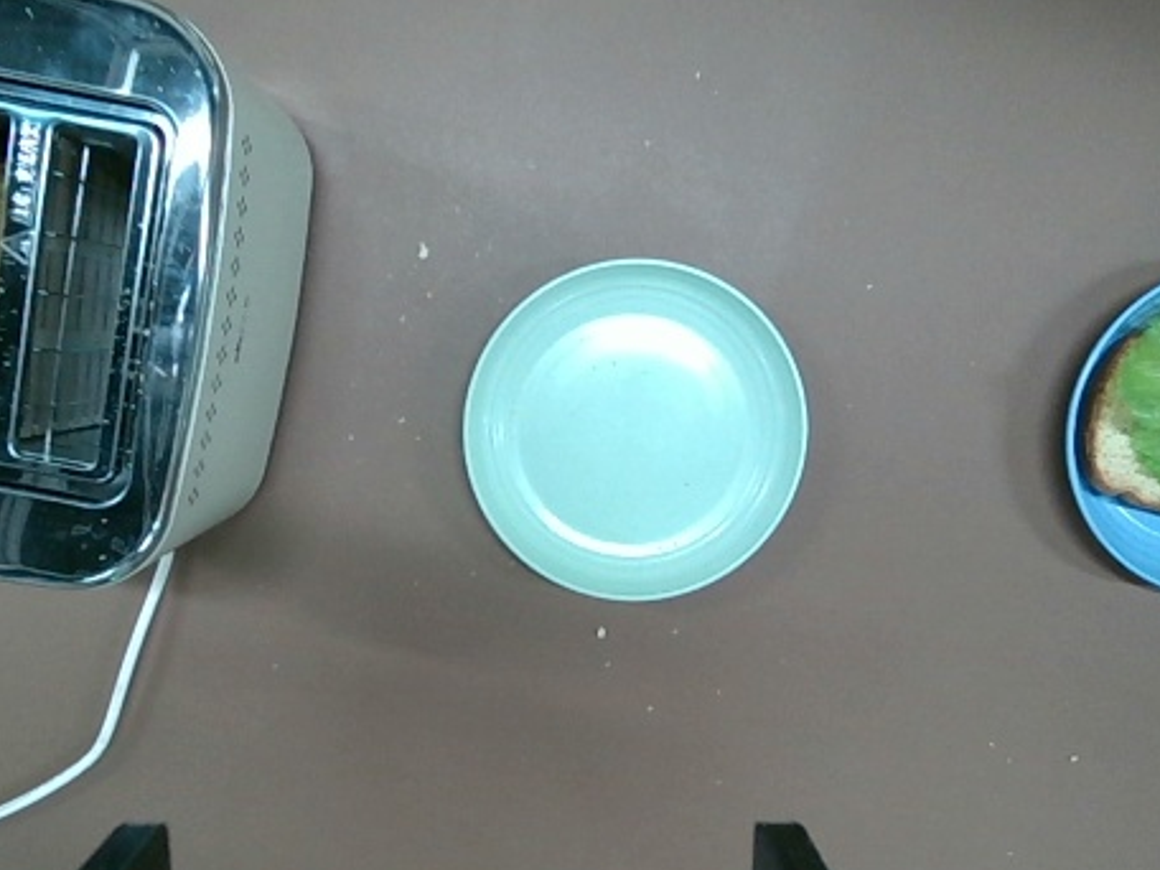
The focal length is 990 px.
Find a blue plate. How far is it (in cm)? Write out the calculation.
Pixel: (634, 415)
Edge pixels: (513, 552), (756, 309)
Size in the image = √((756 - 513)² + (552 - 309)²) = 344 px
Physical size ≈ 19.9 cm
Depth = focal length · physical size / size in the image = 990 · 19.9 / 344 = 57.3 cm
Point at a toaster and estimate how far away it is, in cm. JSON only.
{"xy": [158, 179], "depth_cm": 39.6}
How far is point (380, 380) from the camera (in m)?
0.588
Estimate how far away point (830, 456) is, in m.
0.595
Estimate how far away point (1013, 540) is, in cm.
60.2
